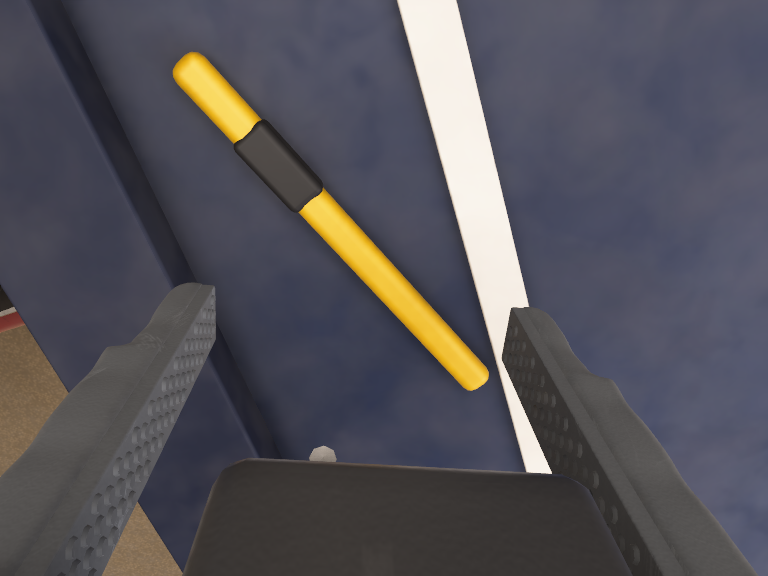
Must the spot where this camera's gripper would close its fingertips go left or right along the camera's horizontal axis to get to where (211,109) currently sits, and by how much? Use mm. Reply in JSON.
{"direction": "left", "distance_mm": 56}

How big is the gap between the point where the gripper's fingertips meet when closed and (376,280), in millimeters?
77

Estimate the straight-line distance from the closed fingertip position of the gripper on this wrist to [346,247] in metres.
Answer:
0.074

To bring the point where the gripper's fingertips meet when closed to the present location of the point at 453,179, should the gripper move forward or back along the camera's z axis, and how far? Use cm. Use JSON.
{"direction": "forward", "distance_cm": 6.6}

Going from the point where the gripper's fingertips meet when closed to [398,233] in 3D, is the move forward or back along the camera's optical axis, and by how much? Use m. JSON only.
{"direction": "forward", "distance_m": 0.078}

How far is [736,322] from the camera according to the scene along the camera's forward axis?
271 millimetres

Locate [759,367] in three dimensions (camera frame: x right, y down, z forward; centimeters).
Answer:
(17.6, 3.7, 28.1)

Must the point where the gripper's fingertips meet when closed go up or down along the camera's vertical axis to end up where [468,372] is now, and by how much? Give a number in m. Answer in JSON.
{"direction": "down", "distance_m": 0.027}

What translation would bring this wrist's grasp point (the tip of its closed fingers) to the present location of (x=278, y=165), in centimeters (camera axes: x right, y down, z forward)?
(-3.3, -5.5, 5.4)

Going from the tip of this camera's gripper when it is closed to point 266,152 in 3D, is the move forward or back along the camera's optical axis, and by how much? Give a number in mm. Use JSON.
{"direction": "forward", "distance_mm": 52}

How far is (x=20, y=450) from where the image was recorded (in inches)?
45.98

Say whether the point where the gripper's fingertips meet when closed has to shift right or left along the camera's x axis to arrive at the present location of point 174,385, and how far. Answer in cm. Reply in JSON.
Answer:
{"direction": "left", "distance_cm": 3.8}

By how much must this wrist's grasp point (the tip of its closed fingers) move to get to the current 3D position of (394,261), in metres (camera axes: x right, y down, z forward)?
(0.010, -0.021, 0.083)

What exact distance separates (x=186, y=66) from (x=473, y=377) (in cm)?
16.8

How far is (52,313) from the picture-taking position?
227 millimetres

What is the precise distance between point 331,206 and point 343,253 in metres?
0.020

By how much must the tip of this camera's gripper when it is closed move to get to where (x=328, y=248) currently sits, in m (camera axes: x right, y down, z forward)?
(-0.017, -0.026, 0.080)

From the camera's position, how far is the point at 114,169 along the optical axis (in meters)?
0.208

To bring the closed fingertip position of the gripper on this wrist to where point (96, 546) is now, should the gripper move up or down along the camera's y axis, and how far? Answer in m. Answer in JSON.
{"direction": "down", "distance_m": 0.029}
